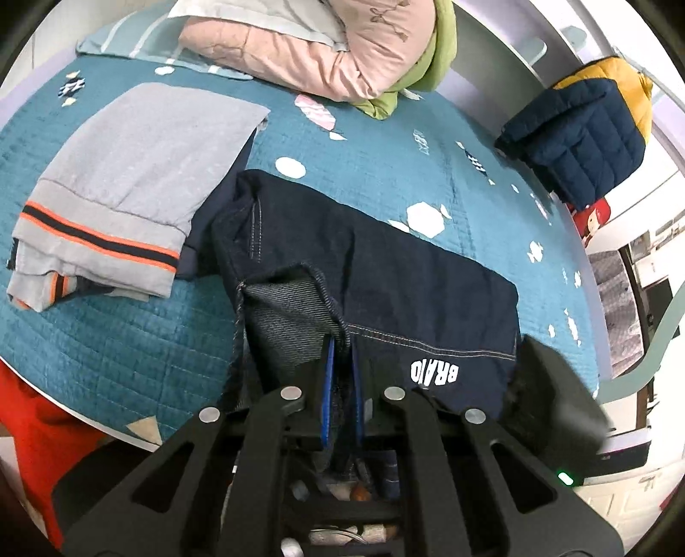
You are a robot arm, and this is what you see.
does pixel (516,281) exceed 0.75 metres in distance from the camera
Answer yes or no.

no

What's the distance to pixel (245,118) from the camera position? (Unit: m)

It's 0.239 metres away.

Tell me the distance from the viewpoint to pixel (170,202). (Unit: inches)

Around 7.0 inches.

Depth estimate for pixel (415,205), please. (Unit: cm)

Pixel (415,205) sits about 41.6 centimetres away.

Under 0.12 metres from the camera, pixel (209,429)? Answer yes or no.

yes

